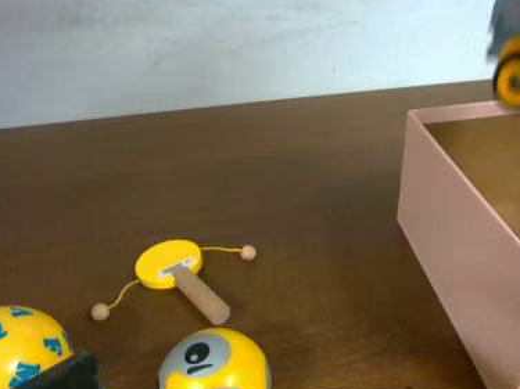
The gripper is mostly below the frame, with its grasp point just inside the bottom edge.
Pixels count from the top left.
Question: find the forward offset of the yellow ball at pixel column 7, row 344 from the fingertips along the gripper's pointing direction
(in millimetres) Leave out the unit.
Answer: 101

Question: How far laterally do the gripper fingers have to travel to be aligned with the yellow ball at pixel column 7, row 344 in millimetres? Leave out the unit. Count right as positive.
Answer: -157

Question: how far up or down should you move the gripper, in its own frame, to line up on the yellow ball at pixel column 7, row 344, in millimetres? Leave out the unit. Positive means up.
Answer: -84

